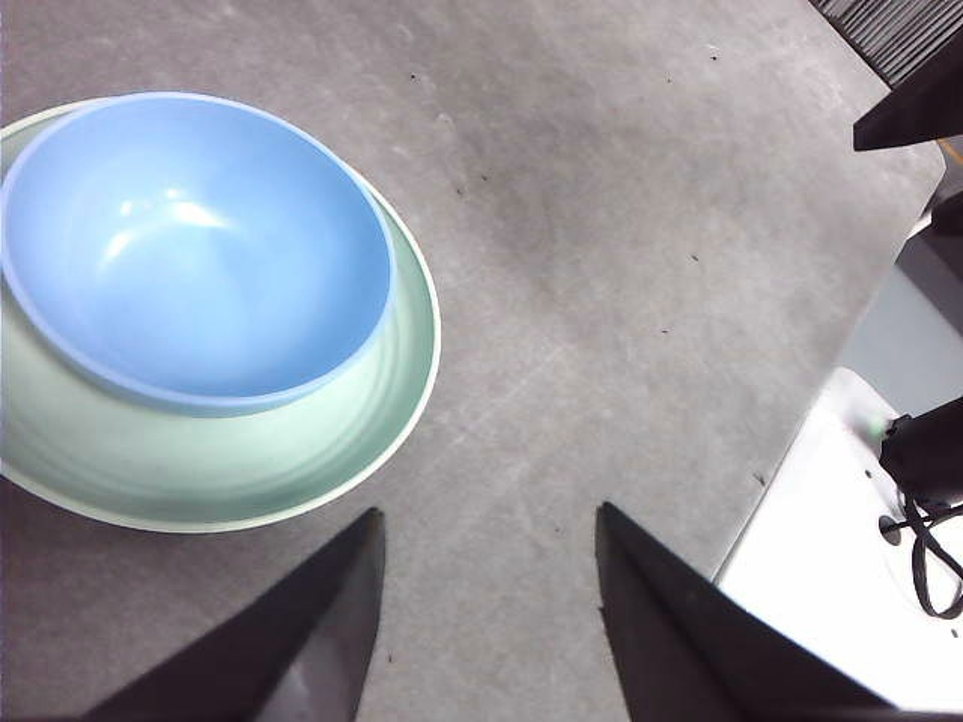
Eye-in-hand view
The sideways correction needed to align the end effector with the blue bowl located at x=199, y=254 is 5.0 inches left.
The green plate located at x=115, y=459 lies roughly 6.7 inches from the fingertips.
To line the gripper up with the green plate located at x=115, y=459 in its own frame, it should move 5.1 inches left and 1.7 inches down.
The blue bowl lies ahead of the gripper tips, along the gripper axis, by 7.4 inches.
